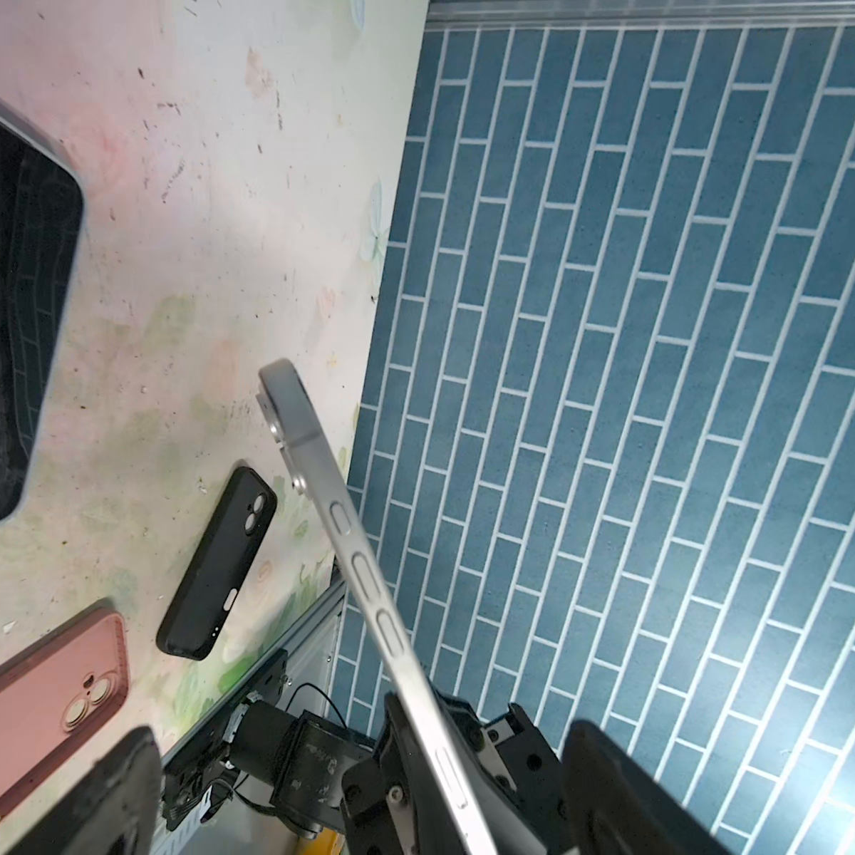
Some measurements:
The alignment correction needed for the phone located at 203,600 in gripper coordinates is 125 millimeters to the left and 183 millimeters down.
